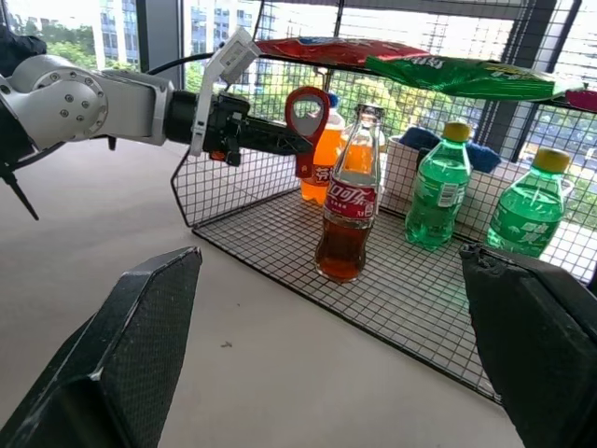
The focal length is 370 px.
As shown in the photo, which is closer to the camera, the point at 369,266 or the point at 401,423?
the point at 401,423

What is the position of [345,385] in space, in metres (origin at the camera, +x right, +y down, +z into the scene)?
(0.038, 0.121, 0.273)

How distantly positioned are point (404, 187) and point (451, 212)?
107 millimetres

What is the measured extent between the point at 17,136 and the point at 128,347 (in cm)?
30.6

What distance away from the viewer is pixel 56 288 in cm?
33.5

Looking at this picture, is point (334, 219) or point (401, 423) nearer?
point (401, 423)

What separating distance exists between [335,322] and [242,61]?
26.0cm

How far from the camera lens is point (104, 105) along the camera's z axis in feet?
1.034

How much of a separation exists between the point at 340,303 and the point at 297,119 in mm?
203

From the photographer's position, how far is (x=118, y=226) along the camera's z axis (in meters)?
0.447

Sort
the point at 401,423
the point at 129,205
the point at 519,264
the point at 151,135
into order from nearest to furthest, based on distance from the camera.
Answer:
the point at 519,264, the point at 401,423, the point at 151,135, the point at 129,205

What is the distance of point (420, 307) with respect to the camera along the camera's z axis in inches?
14.44

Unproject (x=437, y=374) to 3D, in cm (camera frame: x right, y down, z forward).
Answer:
(11.3, 12.0, 29.0)

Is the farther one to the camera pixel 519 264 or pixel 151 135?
pixel 151 135

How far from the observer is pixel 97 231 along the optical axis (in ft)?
1.419

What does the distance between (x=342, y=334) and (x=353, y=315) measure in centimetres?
2.8

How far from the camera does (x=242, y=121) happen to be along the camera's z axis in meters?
0.378

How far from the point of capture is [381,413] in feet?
0.831

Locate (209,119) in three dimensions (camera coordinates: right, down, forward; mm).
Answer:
(-84, -103, 366)

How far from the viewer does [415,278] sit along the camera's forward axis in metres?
0.412

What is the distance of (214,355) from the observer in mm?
288

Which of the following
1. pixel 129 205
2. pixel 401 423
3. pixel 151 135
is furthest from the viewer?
pixel 129 205

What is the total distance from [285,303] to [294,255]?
87 millimetres
